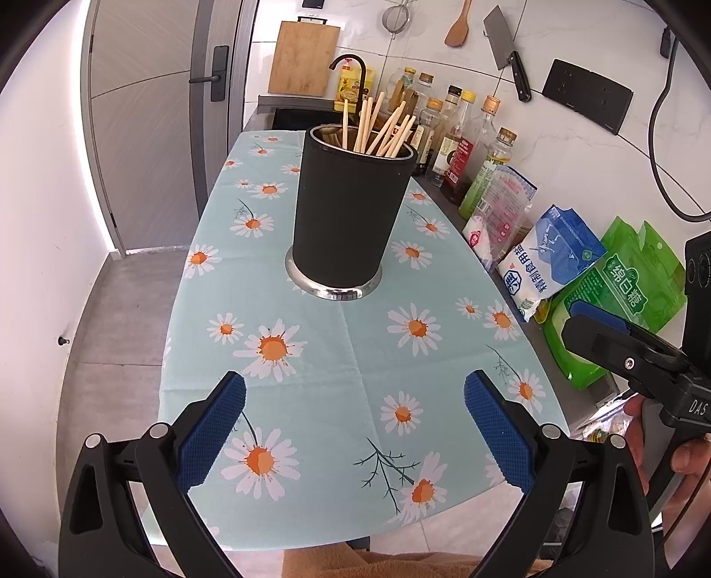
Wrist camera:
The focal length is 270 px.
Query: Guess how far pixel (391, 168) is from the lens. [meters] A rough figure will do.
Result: It's about 0.20m away.
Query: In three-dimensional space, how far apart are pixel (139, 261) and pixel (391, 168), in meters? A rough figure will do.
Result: Roughly 1.80m.
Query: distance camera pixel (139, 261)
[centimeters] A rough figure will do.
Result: Around 133cm.
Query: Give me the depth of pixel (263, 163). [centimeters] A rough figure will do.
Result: That's 51cm.
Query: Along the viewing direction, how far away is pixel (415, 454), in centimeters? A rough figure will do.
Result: Around 21cm.
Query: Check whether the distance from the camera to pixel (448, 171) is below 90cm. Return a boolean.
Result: True
